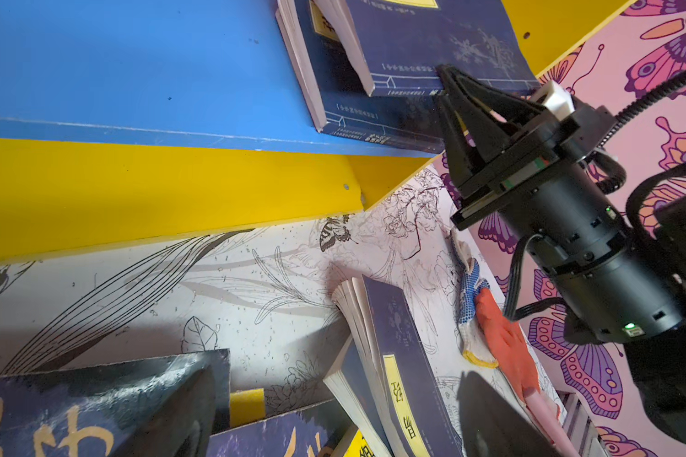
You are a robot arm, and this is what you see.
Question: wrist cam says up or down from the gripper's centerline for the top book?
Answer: up

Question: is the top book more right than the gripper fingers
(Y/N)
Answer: Y

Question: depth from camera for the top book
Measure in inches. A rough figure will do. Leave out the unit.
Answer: 10

